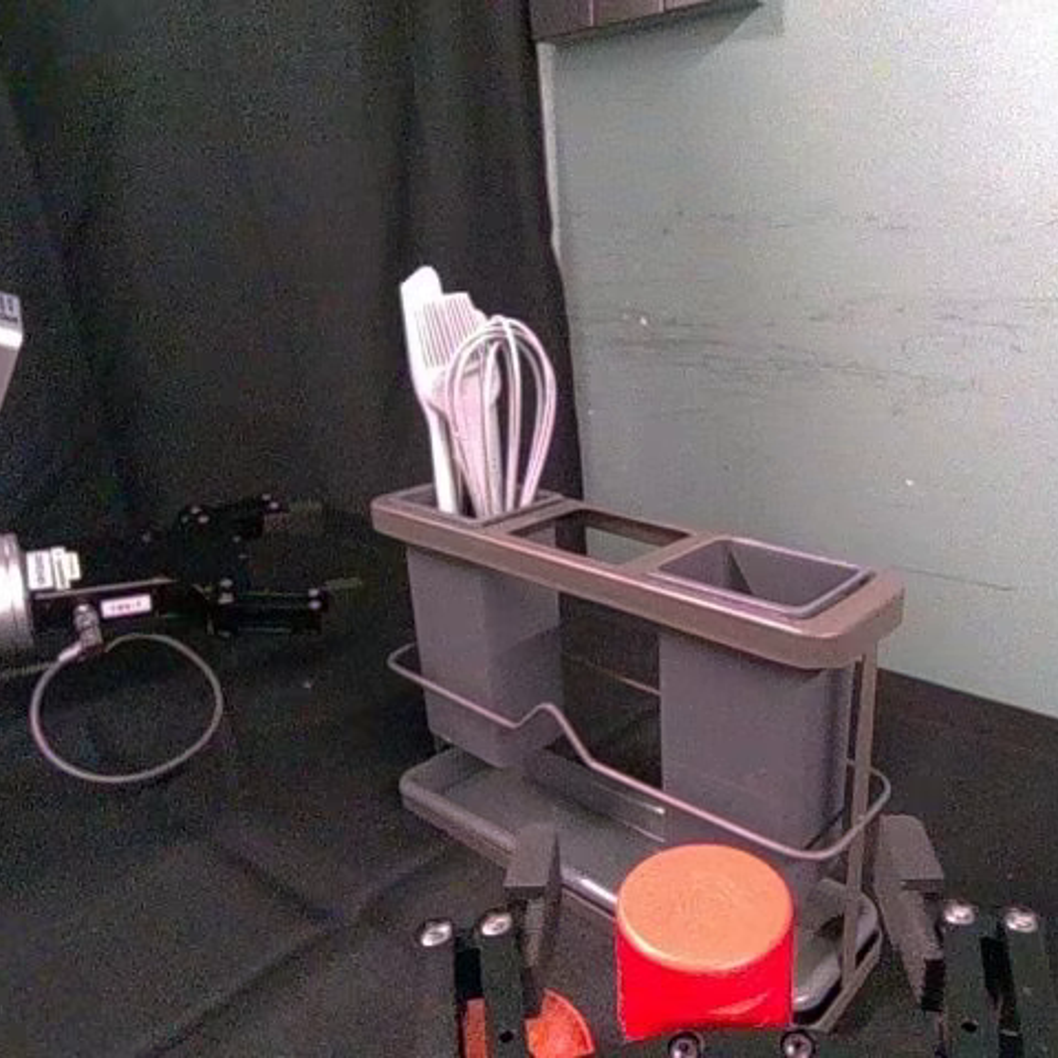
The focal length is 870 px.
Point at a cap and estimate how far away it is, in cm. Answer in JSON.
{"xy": [706, 926], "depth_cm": 13.5}
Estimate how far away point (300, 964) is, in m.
0.347
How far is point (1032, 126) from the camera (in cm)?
67.9
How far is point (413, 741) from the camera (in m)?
0.494
